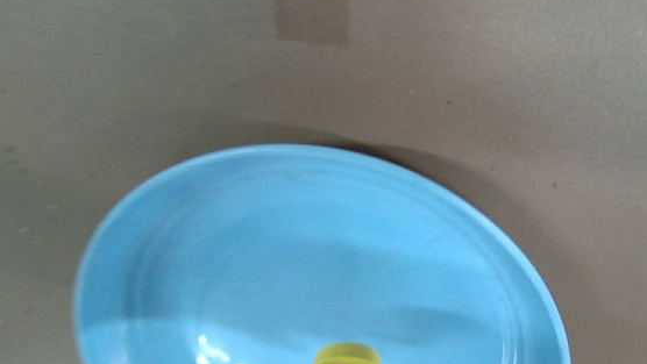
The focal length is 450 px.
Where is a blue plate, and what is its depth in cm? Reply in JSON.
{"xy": [254, 256], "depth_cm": 17.5}
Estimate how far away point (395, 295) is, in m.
0.17
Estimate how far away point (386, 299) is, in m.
0.18
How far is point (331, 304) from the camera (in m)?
0.18
